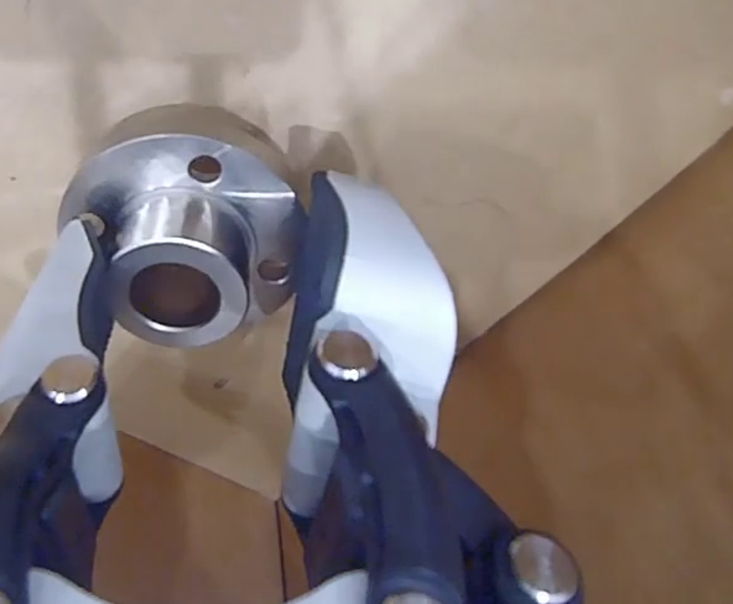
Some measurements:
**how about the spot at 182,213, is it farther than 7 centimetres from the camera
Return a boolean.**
True

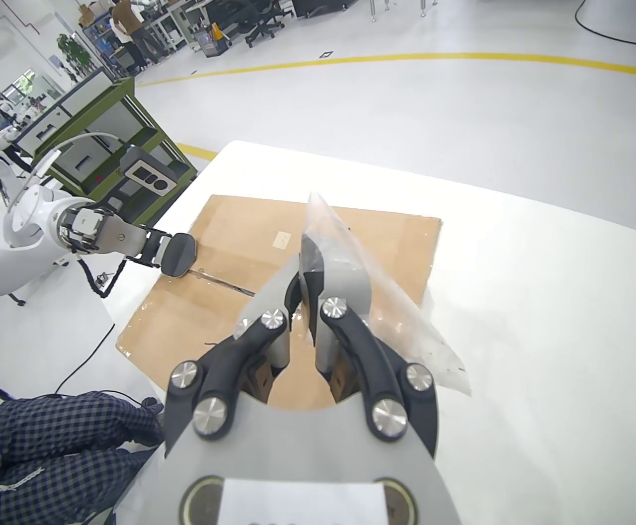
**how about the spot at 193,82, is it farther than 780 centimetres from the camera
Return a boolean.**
False

